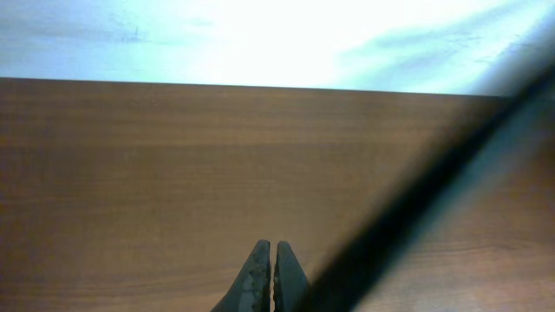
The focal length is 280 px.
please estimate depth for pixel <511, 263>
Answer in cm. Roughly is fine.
I'd say 62cm.

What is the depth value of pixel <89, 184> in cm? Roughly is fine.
It's roughly 50cm from the lens.

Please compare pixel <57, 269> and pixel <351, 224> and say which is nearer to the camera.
Pretty sure it's pixel <57, 269>.

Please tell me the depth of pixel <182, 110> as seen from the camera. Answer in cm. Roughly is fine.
That's 60cm.

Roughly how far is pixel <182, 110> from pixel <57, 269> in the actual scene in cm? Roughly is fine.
Estimated: 35cm.

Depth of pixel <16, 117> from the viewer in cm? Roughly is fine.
I'd say 52cm.

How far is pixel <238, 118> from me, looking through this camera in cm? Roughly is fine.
Roughly 62cm from the viewpoint.

